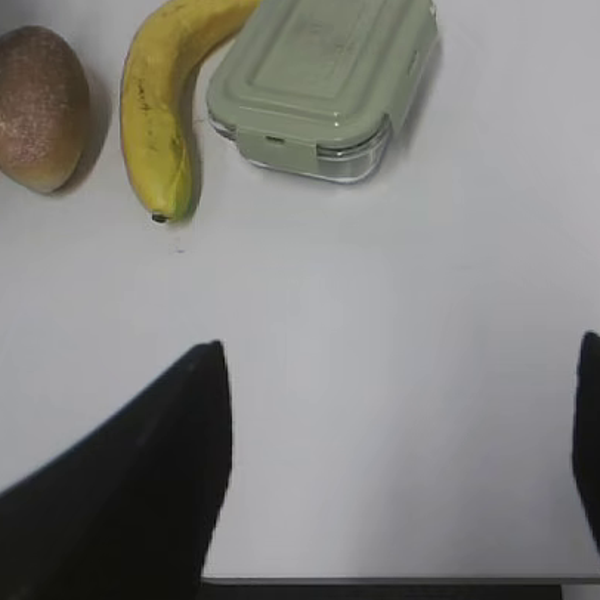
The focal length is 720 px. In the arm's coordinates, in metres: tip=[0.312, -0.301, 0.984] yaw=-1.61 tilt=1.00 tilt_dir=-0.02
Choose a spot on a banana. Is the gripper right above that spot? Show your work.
Banana: pixel (161, 90)
Going straight down, the gripper lands at: (408, 583)
Gap right in the picture ≈ -0.140 m
Gap up in the picture ≈ 0.265 m
Picture right, in the arm's axes = (cos(yaw), sin(yaw)) = (cos(-1.61), sin(-1.61)) = (-0.039, -0.999)
Picture up, in the arm's axes = (-sin(yaw), cos(yaw)) = (0.999, -0.039)
Move = gap right × picture right + gap up × picture up = -0.140 × (-0.039, -0.999) + 0.265 × (0.999, -0.039) = (0.270, 0.130) m
New position = tip + move = (0.312, -0.301) + (0.270, 0.130) = (0.582, -0.171) m
Length of the move = √(0.270² + 0.130²) = 0.300 m
Lined up (within 0.02 m)? 0.300 ≥ 0.02, so no
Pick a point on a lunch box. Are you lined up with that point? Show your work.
Lunch box: pixel (324, 68)
Going straight down, the gripper lands at: (408, 583)
Gap right in the picture ≈ -0.041 m
Gap up in the picture ≈ 0.249 m
Picture right, in the arm's axes = (cos(yaw), sin(yaw)) = (cos(-1.61), sin(-1.61)) = (-0.039, -0.999)
Picture up, in the arm's axes = (-sin(yaw), cos(yaw)) = (0.999, -0.039)
Move = gap right × picture right + gap up × picture up = -0.041 × (-0.039, -0.999) + 0.249 × (0.999, -0.039) = (0.250, 0.031) m
New position = tip + move = (0.312, -0.301) + (0.250, 0.031) = (0.562, -0.270) m
Length of the move = √(0.250² + 0.031²) = 0.252 m
Lined up (within 0.02 m)? 0.252 ≥ 0.02, so no
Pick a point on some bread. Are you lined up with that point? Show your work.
Bread: pixel (28, 107)
Going straight down, the gripper lands at: (408, 583)
Gap right in the picture ≈ -0.202 m
Gap up in the picture ≈ 0.236 m
Picture right, in the arm's axes = (cos(yaw), sin(yaw)) = (cos(-1.61), sin(-1.61)) = (-0.039, -0.999)
Picture up, in the arm's axes = (-sin(yaw), cos(yaw)) = (0.999, -0.039)
Move = gap right × picture right + gap up × picture up = -0.202 × (-0.039, -0.999) + 0.236 × (0.999, -0.039) = (0.244, 0.193) m
New position = tip + move = (0.312, -0.301) + (0.244, 0.193) = (0.556, -0.108) m
Length of the move = √(0.244² + 0.193²) = 0.311 m
Lined up (within 0.02 m)? 0.311 ≥ 0.02, so no
